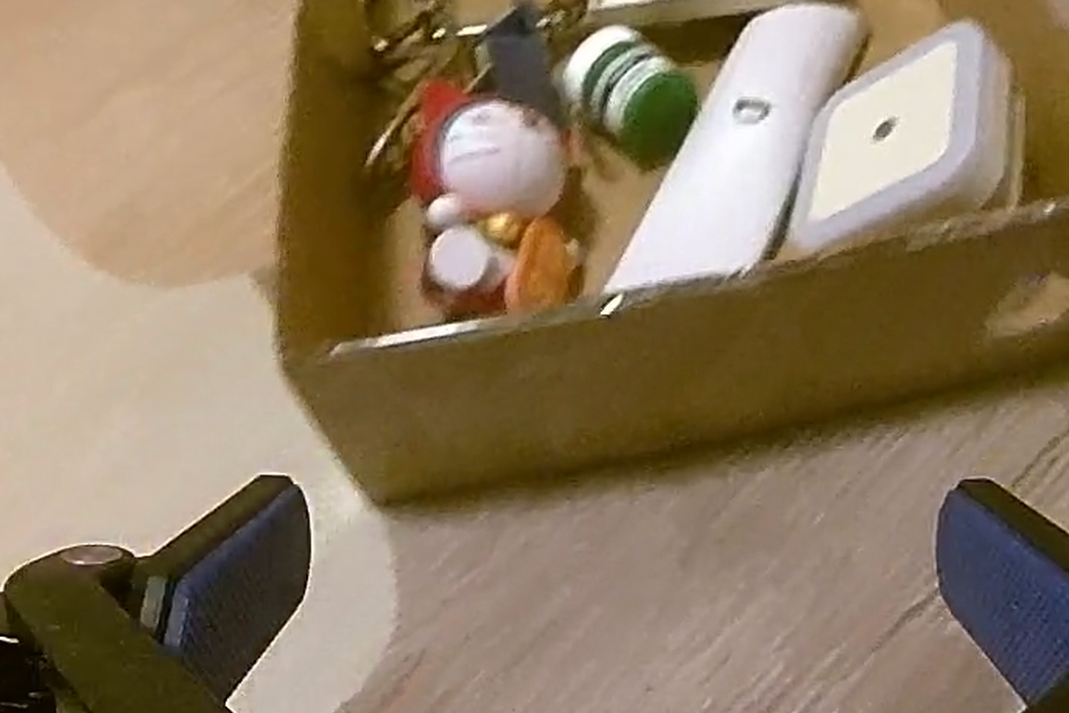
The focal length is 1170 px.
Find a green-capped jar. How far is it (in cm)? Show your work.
Location: (627, 89)
Opposite edges: (572, 53), (685, 133)
Size in pixels = sqrt((685 - 572)^2 + (133 - 53)^2) = 138 px
True size: about 4.4 cm
Depth = focal length * true size / size in pixels = 1170 * 4.4 / 138 = 37.3 cm
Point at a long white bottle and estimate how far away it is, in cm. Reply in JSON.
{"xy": [736, 165], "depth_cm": 34.6}
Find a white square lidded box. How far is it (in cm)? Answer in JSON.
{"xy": [900, 136], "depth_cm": 30.5}
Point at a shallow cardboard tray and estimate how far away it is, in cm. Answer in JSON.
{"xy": [707, 368], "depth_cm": 27.5}
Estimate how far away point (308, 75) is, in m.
0.336
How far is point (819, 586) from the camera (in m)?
0.264
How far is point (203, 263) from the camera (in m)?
0.372
